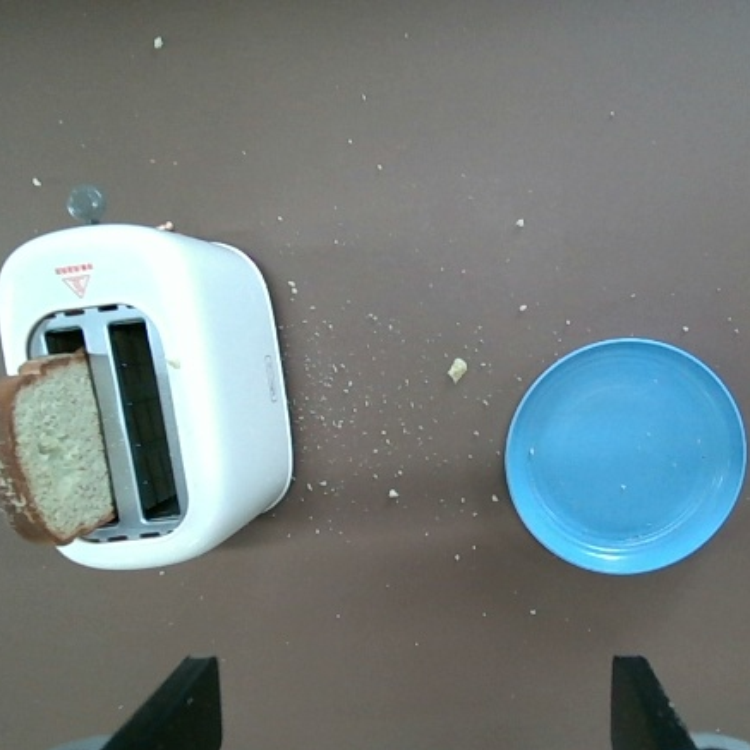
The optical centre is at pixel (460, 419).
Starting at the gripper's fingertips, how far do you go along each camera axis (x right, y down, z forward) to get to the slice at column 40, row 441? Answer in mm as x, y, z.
(-224, -50, 203)

